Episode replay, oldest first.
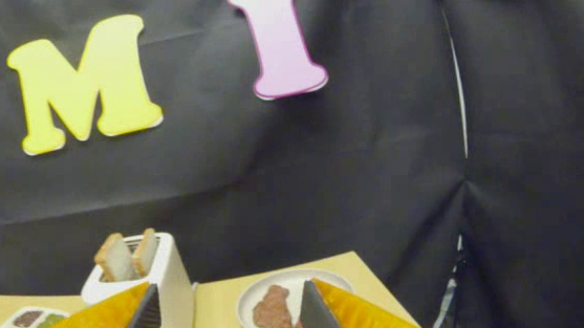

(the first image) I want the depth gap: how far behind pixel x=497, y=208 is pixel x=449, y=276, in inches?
around 7.4 inches
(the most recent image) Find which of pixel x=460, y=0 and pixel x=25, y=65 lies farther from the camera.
pixel x=460, y=0
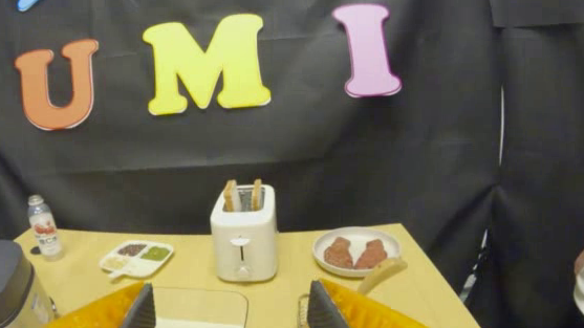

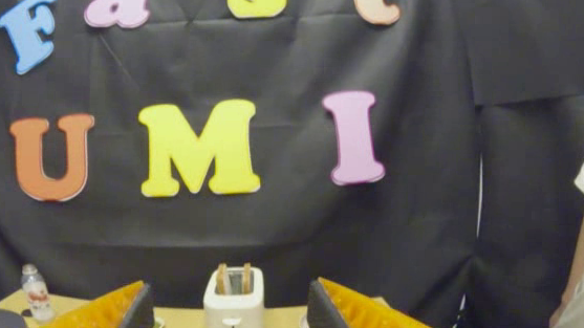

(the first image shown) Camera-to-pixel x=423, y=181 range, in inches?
around 33.7 inches
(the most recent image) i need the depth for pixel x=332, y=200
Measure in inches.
around 39.8 inches
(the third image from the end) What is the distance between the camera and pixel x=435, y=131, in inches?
around 33.3 inches
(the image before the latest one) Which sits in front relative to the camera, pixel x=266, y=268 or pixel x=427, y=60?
pixel x=266, y=268
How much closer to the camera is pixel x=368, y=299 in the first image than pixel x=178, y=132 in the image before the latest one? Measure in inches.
15.8 inches
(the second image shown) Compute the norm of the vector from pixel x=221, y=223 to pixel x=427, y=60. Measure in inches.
around 31.8 inches
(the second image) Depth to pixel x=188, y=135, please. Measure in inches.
around 36.7 inches
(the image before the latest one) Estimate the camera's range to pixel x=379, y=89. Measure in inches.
around 37.5 inches
